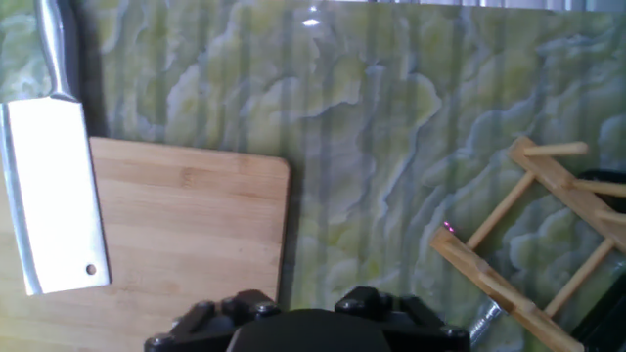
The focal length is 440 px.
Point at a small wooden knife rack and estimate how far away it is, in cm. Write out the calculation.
Position in the image: (574, 191)
Opposite edges: (499, 303), (604, 183)
Size in the image = √((604 - 499)² + (303 - 183)²) = 159 px
True size ≈ 13.9 cm
Depth = focal length × true size / size in the image = 440 × 13.9 / 159 = 38.5 cm
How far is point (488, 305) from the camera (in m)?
0.418
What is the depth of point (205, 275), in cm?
41.1
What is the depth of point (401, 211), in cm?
42.0
